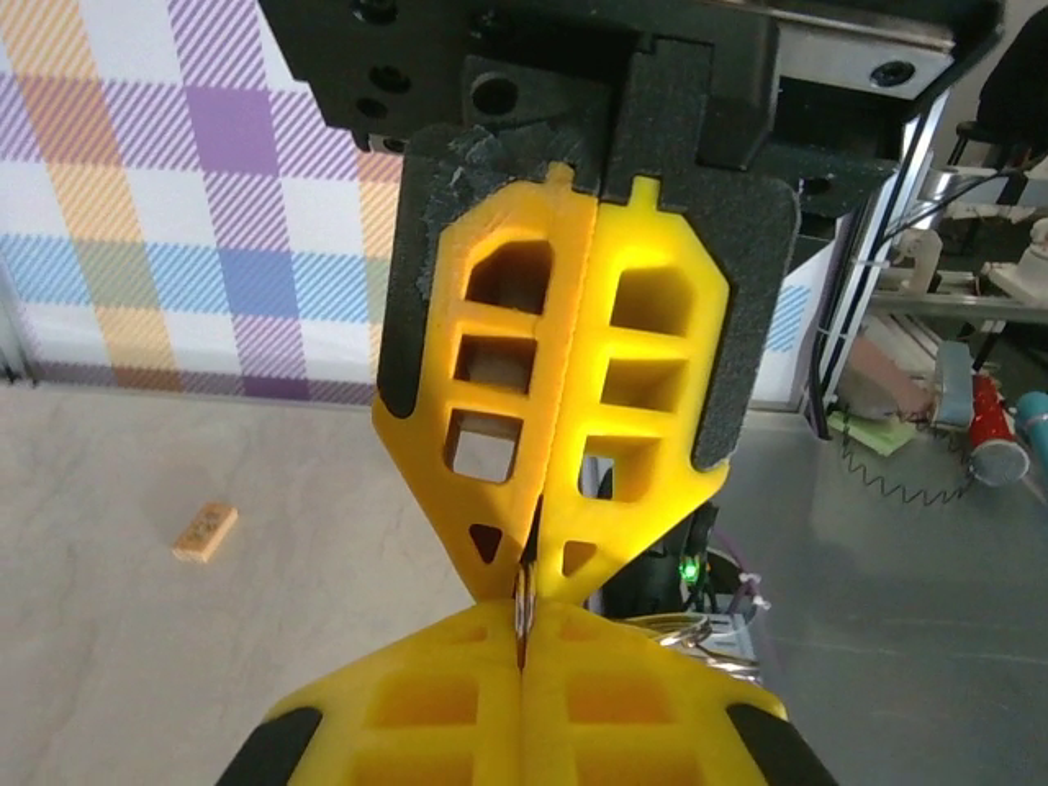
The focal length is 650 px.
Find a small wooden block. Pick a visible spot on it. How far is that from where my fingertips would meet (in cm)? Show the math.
Where the fingertips would meet: at (520, 638), depth ≈ 9.3 cm
Small wooden block: at (205, 533), depth ≈ 58.1 cm
Forward = object depth − fingertip depth = 58.1 − 9.3 = 48.8 cm
Right of the fingertips ≈ -28.2 cm
Down from the fingertips ≈ 9.0 cm
Straight-line distance = √(forward² + right² + down²) = √(48.8² + (-28.2)² + 9.0²) = 57.1 cm
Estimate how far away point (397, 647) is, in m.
0.08
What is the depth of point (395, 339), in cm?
8.7
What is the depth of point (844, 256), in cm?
71.8
